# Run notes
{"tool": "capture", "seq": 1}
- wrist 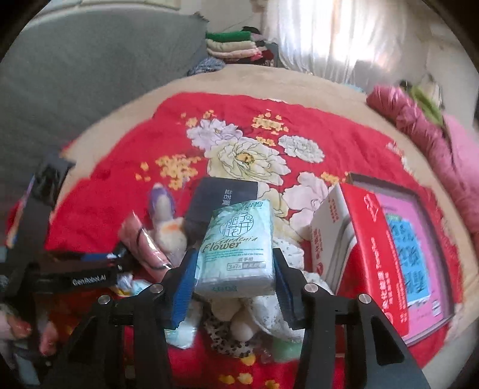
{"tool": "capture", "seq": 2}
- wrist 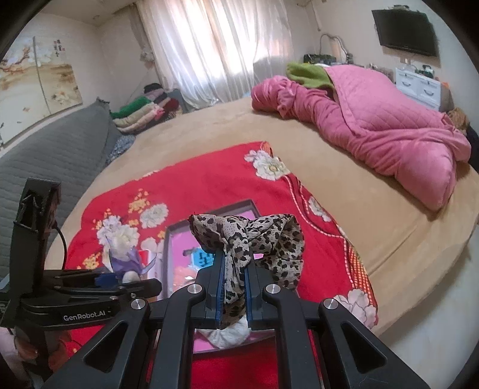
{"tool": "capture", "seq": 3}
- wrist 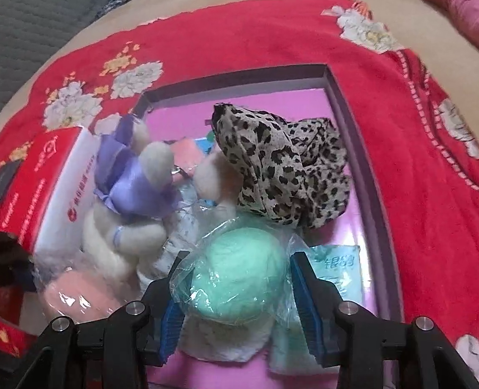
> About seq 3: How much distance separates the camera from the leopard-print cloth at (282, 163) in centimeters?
roughly 12.3 centimeters
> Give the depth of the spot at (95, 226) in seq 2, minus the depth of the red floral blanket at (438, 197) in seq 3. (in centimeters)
41.9 centimeters
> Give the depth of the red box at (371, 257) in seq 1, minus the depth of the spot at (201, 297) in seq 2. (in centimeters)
5.2 centimeters
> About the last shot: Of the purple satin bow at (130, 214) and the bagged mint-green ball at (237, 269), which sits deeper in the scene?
the purple satin bow
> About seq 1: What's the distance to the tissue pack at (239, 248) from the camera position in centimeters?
roughly 11.0 centimeters
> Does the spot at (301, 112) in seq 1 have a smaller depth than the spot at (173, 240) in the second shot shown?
no
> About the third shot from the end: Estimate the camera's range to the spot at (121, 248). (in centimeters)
roughly 17.8 centimeters
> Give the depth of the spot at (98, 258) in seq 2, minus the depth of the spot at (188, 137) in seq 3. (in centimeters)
18.3 centimeters
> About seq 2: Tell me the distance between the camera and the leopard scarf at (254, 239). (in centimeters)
roughly 12.9 centimeters
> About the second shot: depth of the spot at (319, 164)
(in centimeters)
roughly 54.7 centimeters
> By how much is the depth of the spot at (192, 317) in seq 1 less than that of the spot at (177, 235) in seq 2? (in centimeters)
29.9 centimeters
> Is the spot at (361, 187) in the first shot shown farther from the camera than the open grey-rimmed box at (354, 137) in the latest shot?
yes
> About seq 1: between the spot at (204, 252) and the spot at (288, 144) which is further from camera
the spot at (288, 144)
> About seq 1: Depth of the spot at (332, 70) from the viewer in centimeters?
roughly 183.6 centimeters
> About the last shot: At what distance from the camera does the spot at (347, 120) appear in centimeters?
roughly 21.6 centimeters
